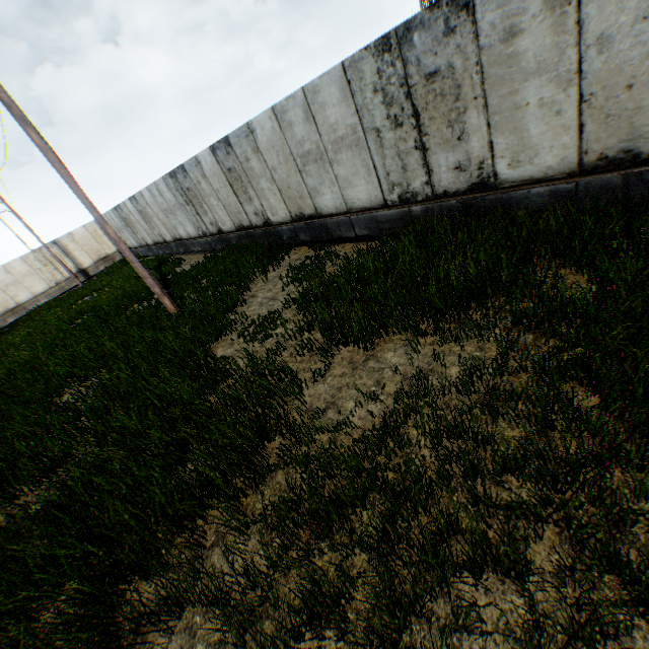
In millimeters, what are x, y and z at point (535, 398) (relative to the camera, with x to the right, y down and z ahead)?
(2014, 700, 3092)

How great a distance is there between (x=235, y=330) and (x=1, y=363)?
13.6 m

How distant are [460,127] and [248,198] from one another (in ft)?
24.3

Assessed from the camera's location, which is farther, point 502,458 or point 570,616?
point 502,458

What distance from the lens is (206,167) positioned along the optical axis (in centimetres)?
1155

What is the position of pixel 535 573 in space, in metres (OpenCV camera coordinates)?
(1.41, 1.66, 2.17)

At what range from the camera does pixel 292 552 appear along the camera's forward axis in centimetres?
318

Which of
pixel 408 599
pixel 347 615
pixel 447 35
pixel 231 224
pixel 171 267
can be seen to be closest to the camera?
pixel 408 599

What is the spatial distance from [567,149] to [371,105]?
140 inches

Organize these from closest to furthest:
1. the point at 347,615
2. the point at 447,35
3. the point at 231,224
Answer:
1. the point at 347,615
2. the point at 447,35
3. the point at 231,224

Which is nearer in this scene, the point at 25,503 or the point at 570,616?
the point at 570,616

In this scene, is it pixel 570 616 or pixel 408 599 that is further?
pixel 408 599

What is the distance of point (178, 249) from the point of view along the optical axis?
18.7 metres

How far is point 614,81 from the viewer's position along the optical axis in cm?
423

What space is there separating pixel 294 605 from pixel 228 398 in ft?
10.0

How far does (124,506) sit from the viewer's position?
396 cm

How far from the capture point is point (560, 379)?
3430 millimetres

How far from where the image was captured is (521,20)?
4.41m

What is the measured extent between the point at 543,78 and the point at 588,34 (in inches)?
23.2

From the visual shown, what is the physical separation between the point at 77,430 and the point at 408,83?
8992mm

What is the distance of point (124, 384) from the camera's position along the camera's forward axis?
681cm

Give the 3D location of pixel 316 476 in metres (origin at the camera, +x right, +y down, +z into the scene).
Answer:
(-0.08, 1.67, 3.57)

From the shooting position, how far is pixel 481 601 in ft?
7.76
